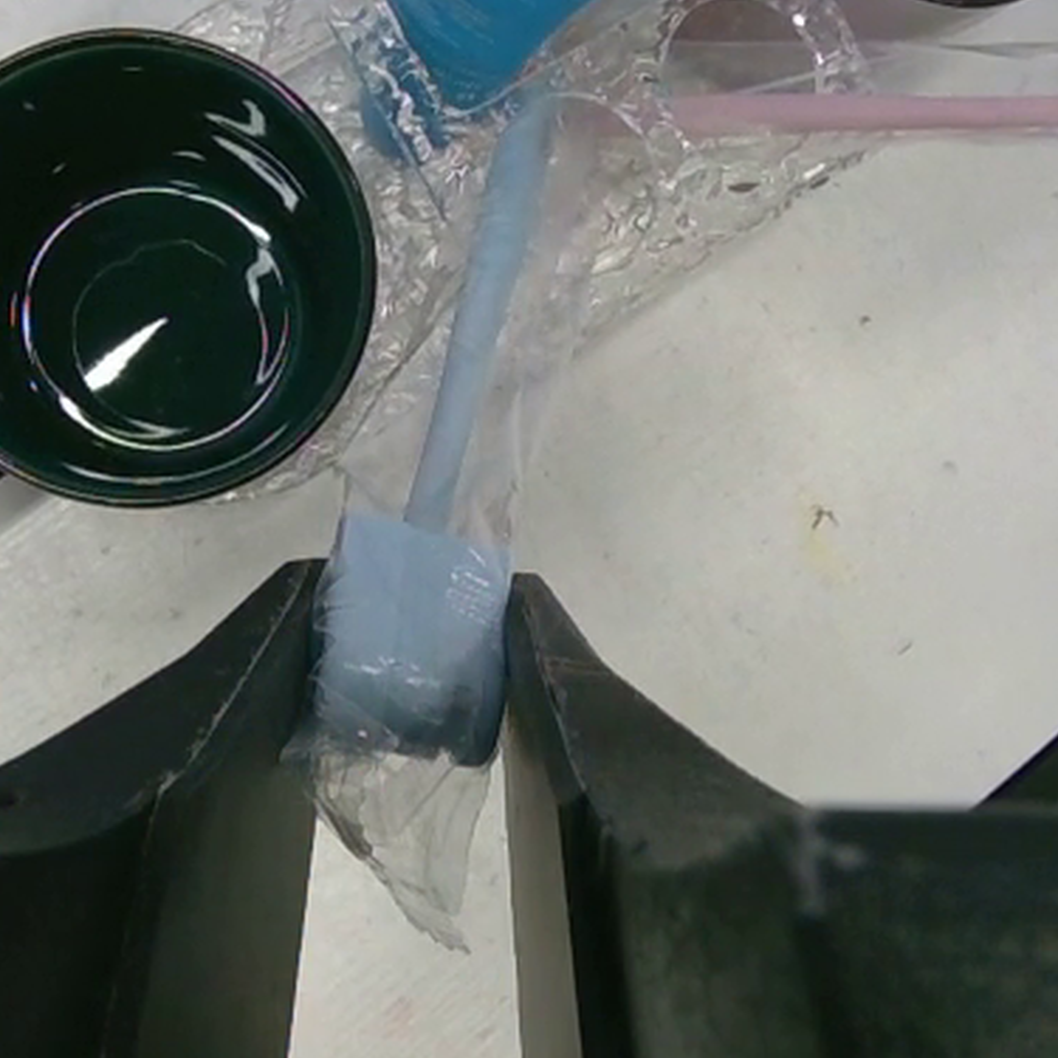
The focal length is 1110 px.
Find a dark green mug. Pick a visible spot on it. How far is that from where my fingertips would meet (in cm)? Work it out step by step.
Where the fingertips would meet: at (411, 594), depth ≈ 14.9 cm
Dark green mug: at (131, 269), depth ≈ 27.8 cm
Ahead = object depth - fingertip depth = 27.8 - 14.9 = 12.9 cm
Right of the fingertips ≈ -7.5 cm
Down from the fingertips ≈ -6.7 cm
Distance = √(ahead² + right² + down²) = √(12.9² + (-7.5)² + (-6.7)²) = 16.4 cm
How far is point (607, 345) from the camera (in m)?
0.32
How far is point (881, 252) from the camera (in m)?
0.33
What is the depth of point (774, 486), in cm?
32.8
